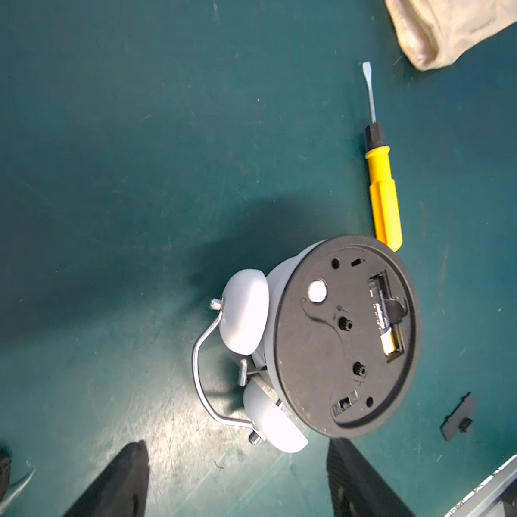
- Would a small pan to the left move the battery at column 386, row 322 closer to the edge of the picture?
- Yes
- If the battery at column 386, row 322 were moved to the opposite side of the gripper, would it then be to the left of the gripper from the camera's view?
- Yes
